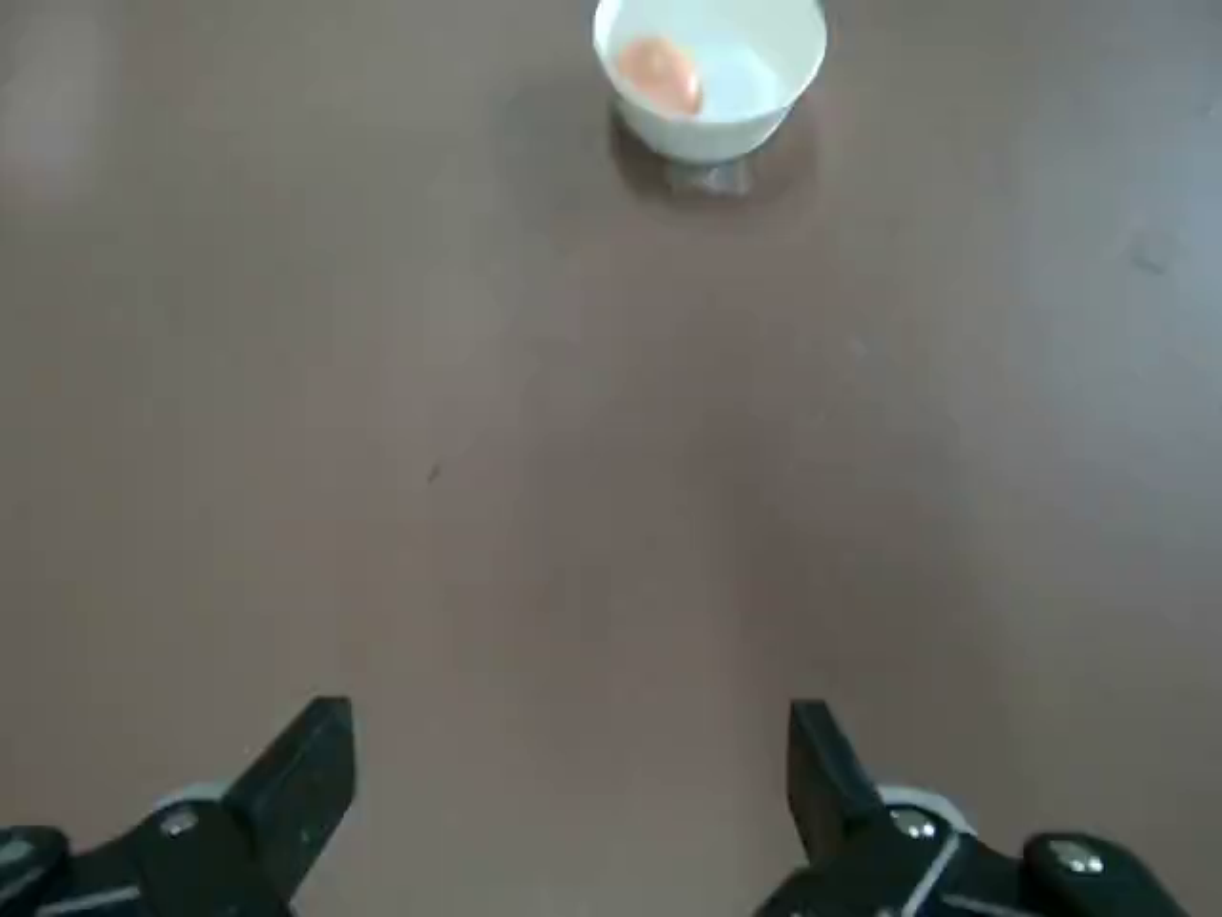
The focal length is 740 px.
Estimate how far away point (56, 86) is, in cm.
40.6
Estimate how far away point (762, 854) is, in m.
0.321
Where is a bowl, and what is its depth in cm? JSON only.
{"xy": [711, 77], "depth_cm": 40.6}
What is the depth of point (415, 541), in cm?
35.0
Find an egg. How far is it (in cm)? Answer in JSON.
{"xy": [663, 73], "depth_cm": 38.5}
